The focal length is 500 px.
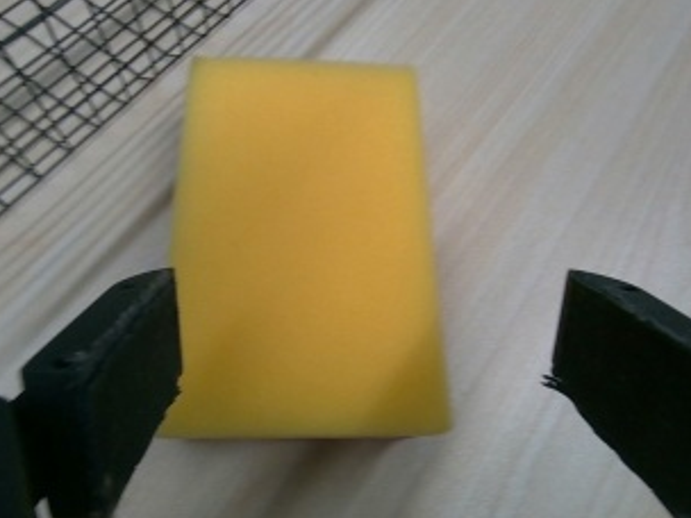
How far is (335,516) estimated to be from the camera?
13.5cm

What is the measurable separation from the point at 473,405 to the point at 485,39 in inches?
5.63

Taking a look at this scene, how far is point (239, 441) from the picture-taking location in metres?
0.138

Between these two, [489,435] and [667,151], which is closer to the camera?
[489,435]

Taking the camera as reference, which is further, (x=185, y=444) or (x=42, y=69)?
(x=42, y=69)

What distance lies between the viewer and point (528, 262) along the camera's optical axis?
169 mm

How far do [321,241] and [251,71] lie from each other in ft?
0.189

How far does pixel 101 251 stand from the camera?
0.152 metres

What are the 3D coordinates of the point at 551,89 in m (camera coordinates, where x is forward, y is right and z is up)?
(0.196, 0.080, 0.066)

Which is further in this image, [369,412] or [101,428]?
[369,412]

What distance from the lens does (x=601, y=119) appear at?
0.194 m

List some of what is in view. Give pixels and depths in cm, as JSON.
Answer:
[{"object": "table", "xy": [614, 137], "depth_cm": 19.1}]

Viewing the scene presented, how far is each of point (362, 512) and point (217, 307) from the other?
0.231 ft

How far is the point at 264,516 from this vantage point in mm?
133

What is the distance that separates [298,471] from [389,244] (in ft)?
0.225

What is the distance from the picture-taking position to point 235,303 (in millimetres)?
123

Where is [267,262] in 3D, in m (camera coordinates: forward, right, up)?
(0.127, -0.020, -0.001)

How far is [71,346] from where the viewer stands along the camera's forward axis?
2.56 inches
